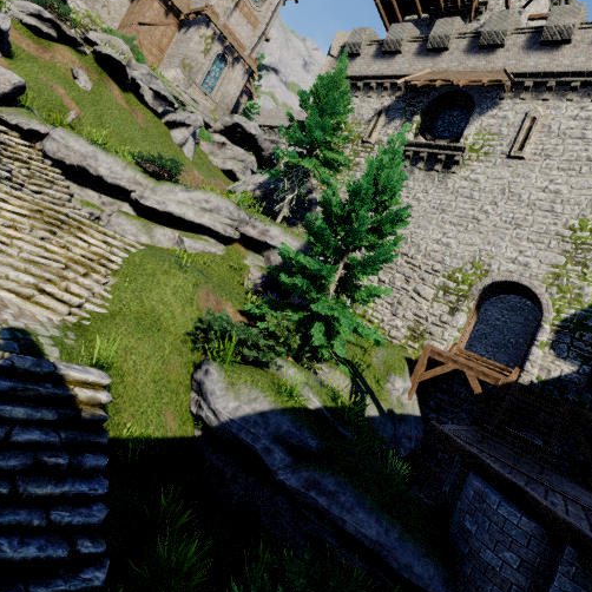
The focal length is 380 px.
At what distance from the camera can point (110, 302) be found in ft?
29.9

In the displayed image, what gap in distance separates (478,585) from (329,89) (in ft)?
65.3

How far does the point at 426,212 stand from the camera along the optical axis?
1882 centimetres

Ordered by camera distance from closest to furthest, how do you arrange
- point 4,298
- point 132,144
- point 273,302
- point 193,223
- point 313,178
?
1. point 4,298
2. point 273,302
3. point 193,223
4. point 132,144
5. point 313,178

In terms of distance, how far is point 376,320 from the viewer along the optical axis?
1772 centimetres

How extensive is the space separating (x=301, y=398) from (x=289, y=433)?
98 cm

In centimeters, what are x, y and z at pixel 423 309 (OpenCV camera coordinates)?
(596, 61, 1716)

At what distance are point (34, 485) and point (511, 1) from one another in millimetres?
36526

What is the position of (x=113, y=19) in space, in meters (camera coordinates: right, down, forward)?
(-15.25, -23.33, 32.00)

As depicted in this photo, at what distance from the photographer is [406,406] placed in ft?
44.9

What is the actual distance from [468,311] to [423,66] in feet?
48.2

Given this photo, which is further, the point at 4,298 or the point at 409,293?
the point at 409,293

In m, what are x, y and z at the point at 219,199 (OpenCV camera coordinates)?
(-2.91, -3.75, 14.74)

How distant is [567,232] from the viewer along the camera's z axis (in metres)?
15.0

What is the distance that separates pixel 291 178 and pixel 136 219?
1007 centimetres

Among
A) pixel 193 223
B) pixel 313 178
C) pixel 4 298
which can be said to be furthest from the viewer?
pixel 313 178

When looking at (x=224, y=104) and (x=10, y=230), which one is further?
(x=224, y=104)

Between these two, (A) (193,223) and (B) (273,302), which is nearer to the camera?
(B) (273,302)

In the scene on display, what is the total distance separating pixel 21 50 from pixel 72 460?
62.8ft

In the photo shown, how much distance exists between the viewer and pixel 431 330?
16589 millimetres

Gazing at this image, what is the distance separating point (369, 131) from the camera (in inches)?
876

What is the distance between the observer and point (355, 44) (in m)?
24.0

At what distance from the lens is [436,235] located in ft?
59.6
